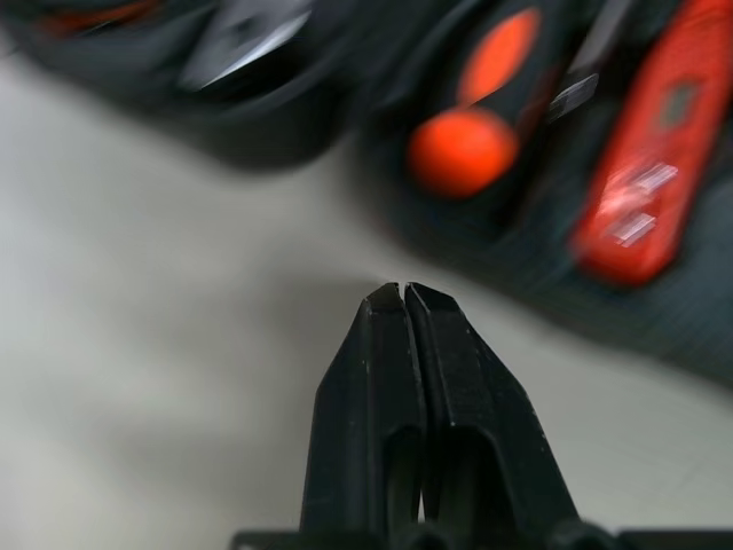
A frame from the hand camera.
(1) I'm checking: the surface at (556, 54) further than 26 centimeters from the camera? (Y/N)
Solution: N
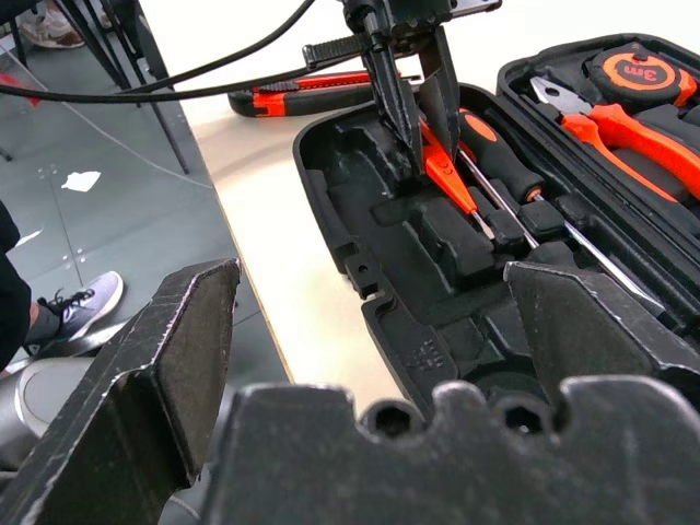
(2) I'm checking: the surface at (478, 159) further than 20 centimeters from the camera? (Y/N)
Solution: Y
